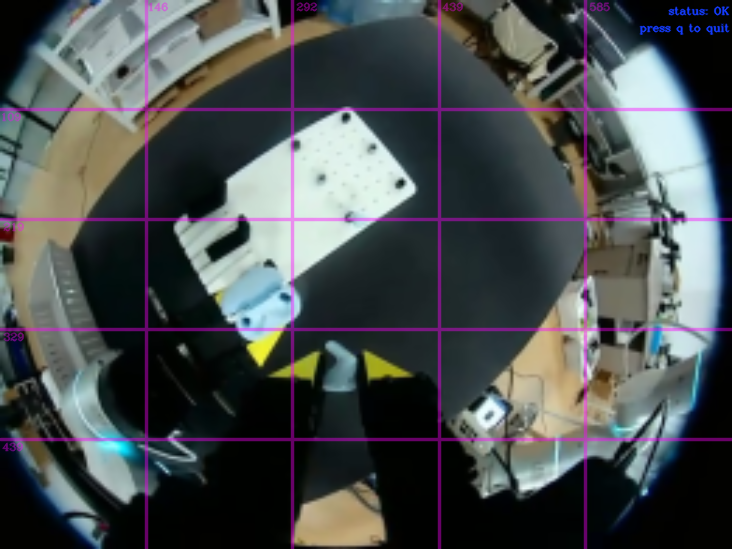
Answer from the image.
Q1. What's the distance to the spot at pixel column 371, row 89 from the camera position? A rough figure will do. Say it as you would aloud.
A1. three hundred four millimetres

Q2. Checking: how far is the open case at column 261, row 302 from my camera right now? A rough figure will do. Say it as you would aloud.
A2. one hundred fifty-one millimetres

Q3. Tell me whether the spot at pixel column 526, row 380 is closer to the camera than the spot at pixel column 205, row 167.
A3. nope

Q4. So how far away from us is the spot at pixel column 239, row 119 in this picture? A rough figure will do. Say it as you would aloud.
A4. two hundred eighty millimetres

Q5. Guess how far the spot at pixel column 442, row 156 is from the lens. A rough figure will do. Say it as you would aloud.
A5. three hundred thirteen millimetres

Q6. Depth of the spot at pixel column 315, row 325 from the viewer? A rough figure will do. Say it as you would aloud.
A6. two hundred eighty-nine millimetres

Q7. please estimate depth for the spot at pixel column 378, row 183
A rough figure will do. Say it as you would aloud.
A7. two hundred ninety-four millimetres

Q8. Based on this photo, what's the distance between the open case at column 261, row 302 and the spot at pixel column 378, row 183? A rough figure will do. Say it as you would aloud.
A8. two hundred fourteen millimetres

